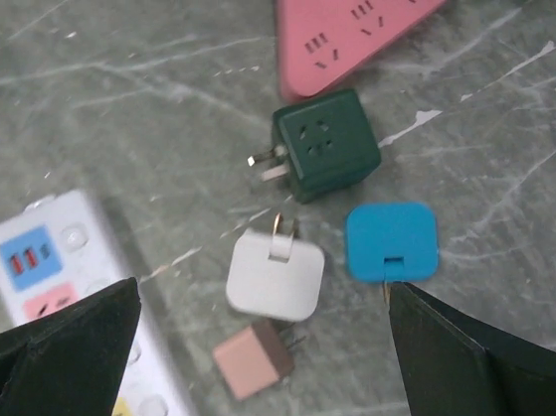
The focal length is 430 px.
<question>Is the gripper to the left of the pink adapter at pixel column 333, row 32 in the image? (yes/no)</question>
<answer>Yes.</answer>
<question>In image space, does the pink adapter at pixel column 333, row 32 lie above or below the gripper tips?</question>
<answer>Above.</answer>
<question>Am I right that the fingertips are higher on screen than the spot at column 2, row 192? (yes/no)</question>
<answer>No.</answer>
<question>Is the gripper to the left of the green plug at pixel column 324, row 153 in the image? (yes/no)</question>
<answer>Yes.</answer>
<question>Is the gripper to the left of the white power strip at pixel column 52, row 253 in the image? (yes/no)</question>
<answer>No.</answer>
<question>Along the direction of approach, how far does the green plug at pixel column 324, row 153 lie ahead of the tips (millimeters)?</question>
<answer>132</answer>
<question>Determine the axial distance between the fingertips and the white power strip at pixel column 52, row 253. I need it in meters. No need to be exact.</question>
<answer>0.09</answer>
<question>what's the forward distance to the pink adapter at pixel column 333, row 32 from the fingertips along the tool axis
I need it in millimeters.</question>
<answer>223</answer>
